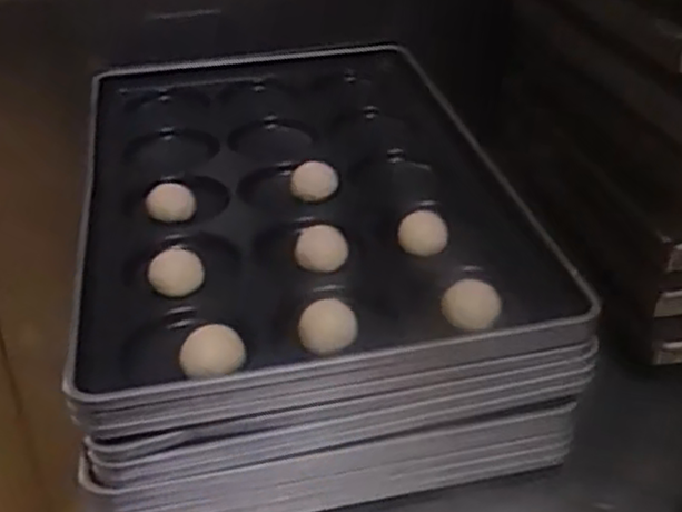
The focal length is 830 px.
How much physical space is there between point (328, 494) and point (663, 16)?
0.449 metres

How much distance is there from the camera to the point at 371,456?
0.647 m

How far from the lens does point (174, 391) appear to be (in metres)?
0.576

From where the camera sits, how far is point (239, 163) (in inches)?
35.91

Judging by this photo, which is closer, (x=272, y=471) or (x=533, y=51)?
(x=272, y=471)

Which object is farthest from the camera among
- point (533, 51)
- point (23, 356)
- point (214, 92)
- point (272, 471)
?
point (23, 356)

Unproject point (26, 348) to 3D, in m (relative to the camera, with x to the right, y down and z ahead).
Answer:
(-0.438, 0.129, 1.167)

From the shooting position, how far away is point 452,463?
667 millimetres

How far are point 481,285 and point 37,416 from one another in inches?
30.29

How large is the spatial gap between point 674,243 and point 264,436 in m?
0.374

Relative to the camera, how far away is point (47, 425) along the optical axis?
1.186 m

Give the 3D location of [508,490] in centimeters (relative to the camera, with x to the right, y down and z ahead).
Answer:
(14.2, 19.8, 69.5)

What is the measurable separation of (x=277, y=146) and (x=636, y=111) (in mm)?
409

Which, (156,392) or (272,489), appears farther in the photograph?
(272,489)

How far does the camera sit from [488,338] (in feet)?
1.991

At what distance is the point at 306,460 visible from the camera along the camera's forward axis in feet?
2.082

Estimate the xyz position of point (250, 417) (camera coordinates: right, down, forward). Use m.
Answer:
(-0.066, 0.118, 0.605)

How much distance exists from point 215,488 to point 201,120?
1.655 feet

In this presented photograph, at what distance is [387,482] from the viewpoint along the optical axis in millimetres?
663

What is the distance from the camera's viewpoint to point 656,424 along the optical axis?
33.15 inches

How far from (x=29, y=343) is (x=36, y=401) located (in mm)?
85

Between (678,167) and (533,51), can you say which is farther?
(533,51)

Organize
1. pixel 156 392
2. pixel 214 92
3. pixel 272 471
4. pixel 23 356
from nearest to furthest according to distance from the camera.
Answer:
pixel 156 392 → pixel 272 471 → pixel 214 92 → pixel 23 356
